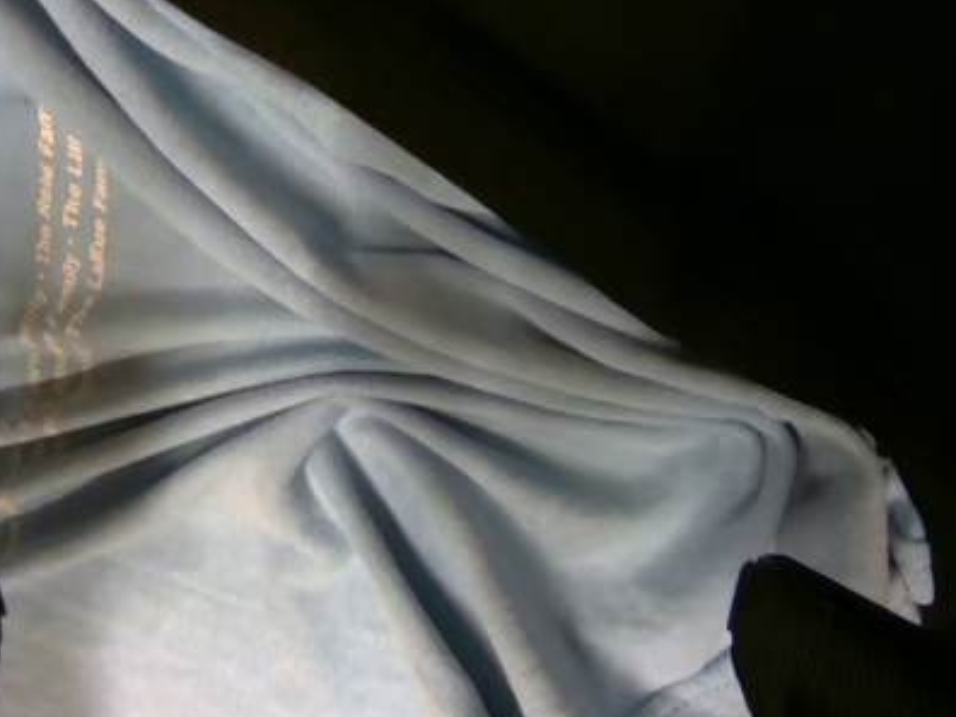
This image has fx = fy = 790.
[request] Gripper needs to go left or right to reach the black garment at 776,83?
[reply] right
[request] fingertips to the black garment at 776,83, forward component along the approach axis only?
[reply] approx. 7.5 centimetres
